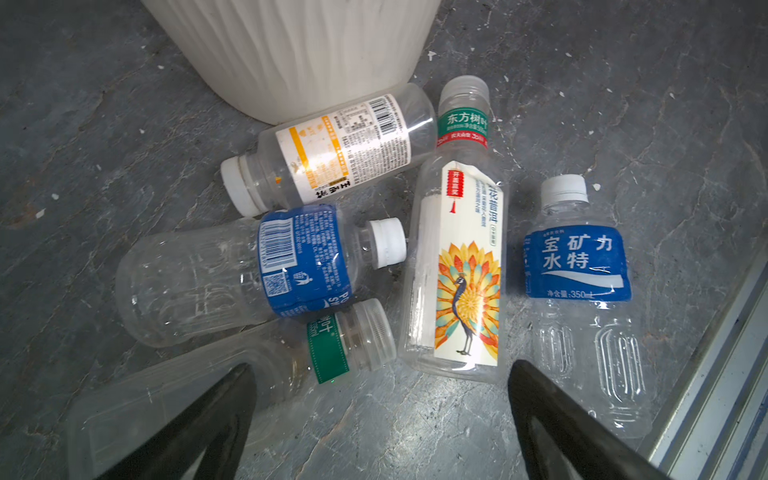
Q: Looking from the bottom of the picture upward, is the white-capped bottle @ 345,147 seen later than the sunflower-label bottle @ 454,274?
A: yes
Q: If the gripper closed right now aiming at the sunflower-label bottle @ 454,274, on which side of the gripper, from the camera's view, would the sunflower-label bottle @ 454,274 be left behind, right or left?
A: right
